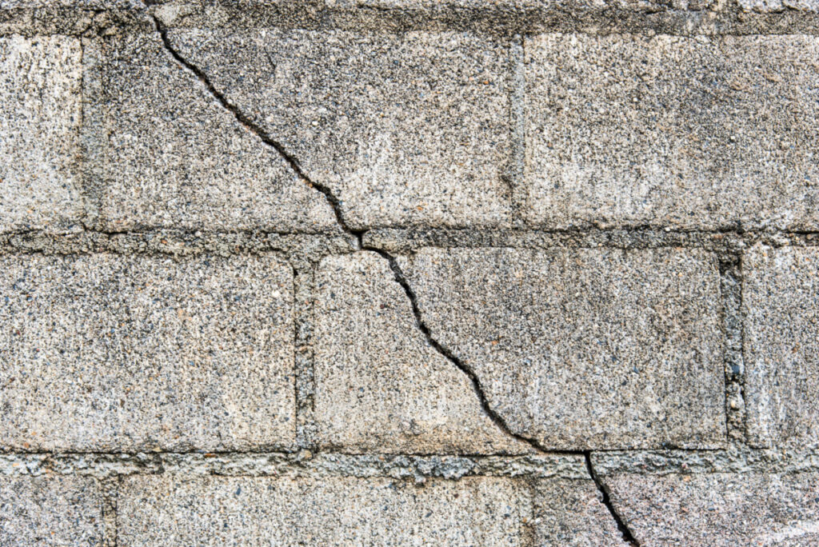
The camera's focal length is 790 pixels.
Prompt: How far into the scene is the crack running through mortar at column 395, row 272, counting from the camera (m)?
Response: 0.757 meters.

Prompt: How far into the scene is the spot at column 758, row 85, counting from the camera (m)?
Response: 0.778 meters.

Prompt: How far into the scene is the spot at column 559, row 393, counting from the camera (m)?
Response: 0.754 meters.

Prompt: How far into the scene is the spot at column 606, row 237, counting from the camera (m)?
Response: 0.765 meters.

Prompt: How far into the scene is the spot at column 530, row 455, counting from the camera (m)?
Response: 0.756 meters.

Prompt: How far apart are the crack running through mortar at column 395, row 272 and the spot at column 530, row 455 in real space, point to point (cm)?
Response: 21.7 centimeters.

